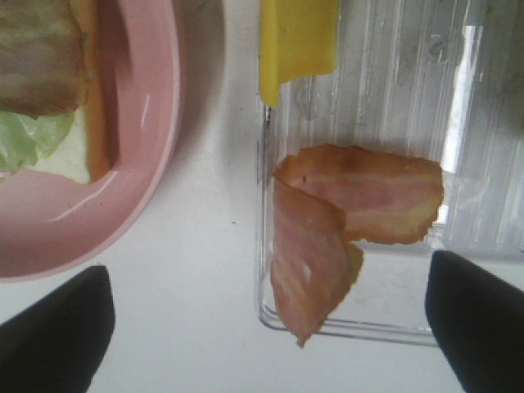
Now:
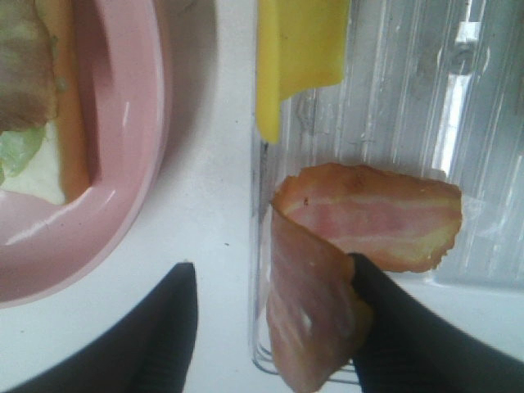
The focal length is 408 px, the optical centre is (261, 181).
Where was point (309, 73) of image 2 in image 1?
[305, 62]
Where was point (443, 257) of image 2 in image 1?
[429, 229]
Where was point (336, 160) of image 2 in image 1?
[331, 142]
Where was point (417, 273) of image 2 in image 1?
[406, 244]
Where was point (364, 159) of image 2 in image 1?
[356, 141]
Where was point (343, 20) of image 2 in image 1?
[334, 16]
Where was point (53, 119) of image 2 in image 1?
[82, 105]
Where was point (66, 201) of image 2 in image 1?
[91, 181]
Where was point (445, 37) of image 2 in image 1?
[423, 30]
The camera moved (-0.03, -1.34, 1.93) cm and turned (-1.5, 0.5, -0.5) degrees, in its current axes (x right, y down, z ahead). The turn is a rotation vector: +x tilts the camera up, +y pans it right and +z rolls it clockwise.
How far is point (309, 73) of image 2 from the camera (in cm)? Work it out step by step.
Match in image 1: (305, 62)
Lens distortion: small
Corrected for the turn = (305, 62) rotated by (1.5, -0.5, 0.5) degrees = (303, 51)
Parallax in y = 51 − 73 = -22 px
Pixels from centre = 51 − 181 = -130 px
Depth = (focal length × move down − pixels from centre × move ahead) ÷ parallax = (408 × (-1.34) − (-130) × 1.93) ÷ (-22) = (-546.72 − (-250.9)) ÷ (-22) = -295.82 ÷ (-22) = 13.4 cm
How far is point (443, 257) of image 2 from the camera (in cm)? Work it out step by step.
Match in image 1: (429, 229)
Lens distortion: small
Corrected for the turn = (429, 229) rotated by (1.5, -0.5, 0.5) degrees = (424, 219)
Parallax in y = 219 − 257 = -38 px
Pixels from centre = 219 − 181 = 38 px
Depth = (focal length × move down − pixels from centre × move ahead) ÷ parallax = (408 × (-1.34) − 38 × 1.93) ÷ (-38) = (-546.72 − 73.34) ÷ (-38) = -620.06 ÷ (-38) = 16.3 cm
